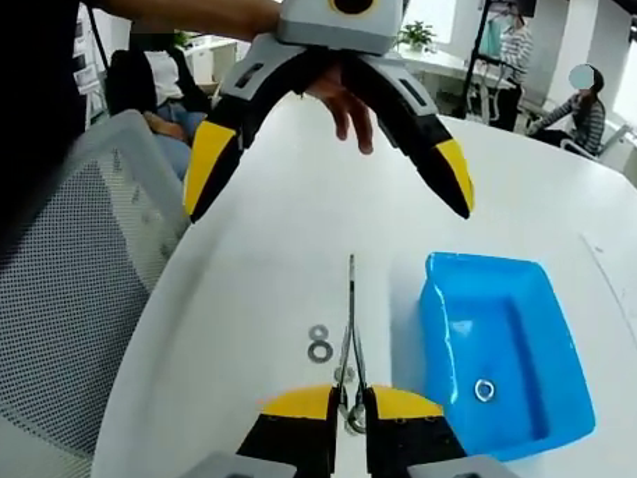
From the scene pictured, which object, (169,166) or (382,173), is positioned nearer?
(169,166)

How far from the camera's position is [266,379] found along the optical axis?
203 mm

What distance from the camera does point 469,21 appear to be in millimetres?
2746

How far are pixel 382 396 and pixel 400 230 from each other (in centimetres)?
25.8

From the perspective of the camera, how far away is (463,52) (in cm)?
303.2

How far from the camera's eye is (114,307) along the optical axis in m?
0.242

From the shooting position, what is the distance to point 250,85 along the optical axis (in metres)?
0.149

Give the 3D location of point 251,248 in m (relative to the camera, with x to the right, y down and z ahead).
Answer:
(-0.071, 0.010, 0.307)

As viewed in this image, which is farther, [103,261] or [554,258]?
[554,258]

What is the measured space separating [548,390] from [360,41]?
30.2cm

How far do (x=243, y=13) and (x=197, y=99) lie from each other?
1228mm

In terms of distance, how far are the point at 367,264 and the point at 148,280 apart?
0.800 feet

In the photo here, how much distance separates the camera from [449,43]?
10.081 ft

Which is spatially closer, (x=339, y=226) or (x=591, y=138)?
(x=339, y=226)

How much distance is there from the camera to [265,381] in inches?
7.96

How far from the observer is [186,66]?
46.72 inches

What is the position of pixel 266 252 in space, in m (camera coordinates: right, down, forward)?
(-0.054, 0.014, 0.302)

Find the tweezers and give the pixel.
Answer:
(351, 319)
